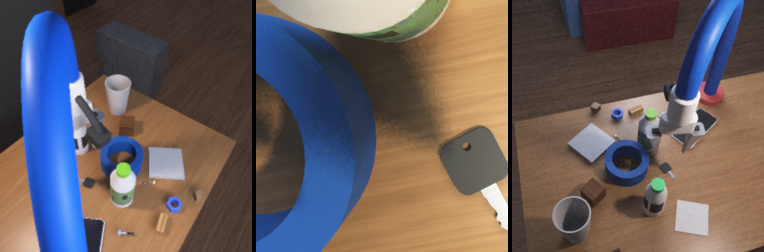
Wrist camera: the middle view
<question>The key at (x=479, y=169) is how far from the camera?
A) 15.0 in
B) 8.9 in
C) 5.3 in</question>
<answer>B</answer>
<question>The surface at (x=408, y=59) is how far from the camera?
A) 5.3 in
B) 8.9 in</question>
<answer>B</answer>
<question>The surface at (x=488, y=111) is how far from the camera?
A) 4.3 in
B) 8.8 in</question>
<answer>B</answer>
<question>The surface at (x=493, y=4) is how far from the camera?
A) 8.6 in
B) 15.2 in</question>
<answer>A</answer>
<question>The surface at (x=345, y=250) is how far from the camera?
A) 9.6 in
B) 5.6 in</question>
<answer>A</answer>
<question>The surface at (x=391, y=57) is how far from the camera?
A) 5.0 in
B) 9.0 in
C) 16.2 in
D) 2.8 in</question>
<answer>B</answer>
